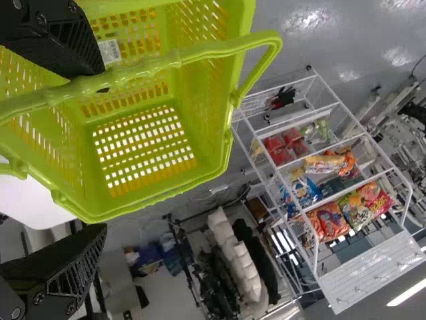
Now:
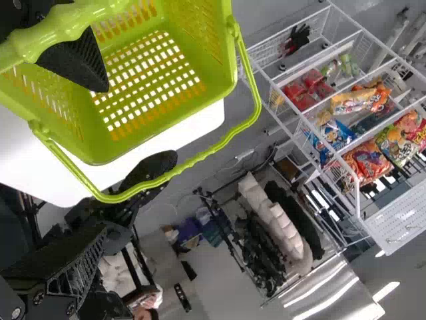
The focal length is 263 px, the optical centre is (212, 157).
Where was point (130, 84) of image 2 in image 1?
[133, 148]
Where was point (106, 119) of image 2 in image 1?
[107, 177]
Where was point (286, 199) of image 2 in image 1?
[251, 239]
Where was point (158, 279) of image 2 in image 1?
[109, 303]
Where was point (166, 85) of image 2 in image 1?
[164, 156]
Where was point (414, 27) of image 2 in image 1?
[384, 102]
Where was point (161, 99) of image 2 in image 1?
[158, 167]
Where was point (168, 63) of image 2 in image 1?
[169, 136]
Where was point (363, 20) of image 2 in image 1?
[343, 90]
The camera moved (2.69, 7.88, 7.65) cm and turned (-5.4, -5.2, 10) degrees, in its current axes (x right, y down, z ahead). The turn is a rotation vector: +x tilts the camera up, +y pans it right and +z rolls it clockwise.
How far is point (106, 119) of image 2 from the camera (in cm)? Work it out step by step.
Match in image 1: (107, 177)
Lens distortion: small
With the camera's turn undone = (107, 177) rotated by (5.4, 5.2, -10) degrees = (137, 167)
Parallax in y = 167 - 119 = 48 px
Pixels from centre = 167 - 157 = 10 px
Depth = (focal length * move down - pixels from centre * move ahead) / parallax = (263 * 7.88 - 10 * 7.65) / 48 = (2072.44 - 76.5) / 48 = 1995.94 / 48 = 41.6 cm
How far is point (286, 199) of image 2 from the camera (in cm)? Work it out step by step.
Match in image 1: (251, 239)
Lens distortion: small
With the camera's turn undone = (251, 239) rotated by (5.4, 5.2, -10) degrees = (286, 204)
Parallax in y = 204 - 199 = 5 px, too small to triangulate
Depth by eye ≈ 328.5 cm
